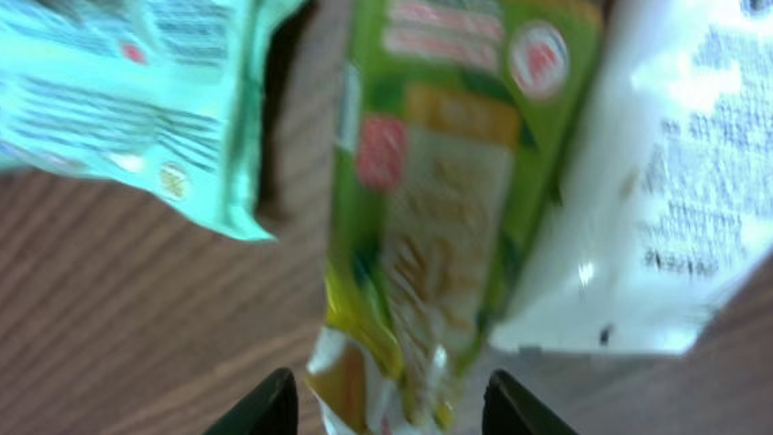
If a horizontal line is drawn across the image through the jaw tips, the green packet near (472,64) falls above it.
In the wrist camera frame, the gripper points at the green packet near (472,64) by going up.
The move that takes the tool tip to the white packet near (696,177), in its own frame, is 71 millimetres right, 41 millimetres up and 26 millimetres forward.
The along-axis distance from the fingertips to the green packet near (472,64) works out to 28 millimetres.
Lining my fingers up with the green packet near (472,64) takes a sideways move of 18 millimetres right.
